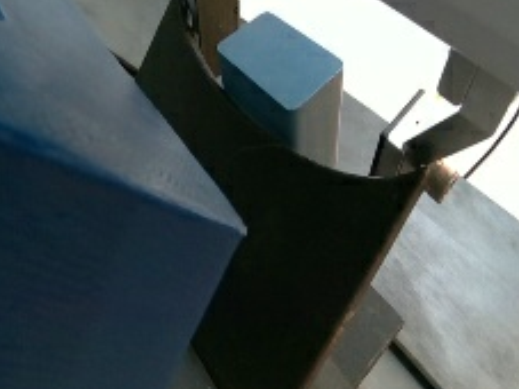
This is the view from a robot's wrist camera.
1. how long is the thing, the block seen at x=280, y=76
About 4.6 cm.
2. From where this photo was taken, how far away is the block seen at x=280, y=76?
About 11.6 cm.
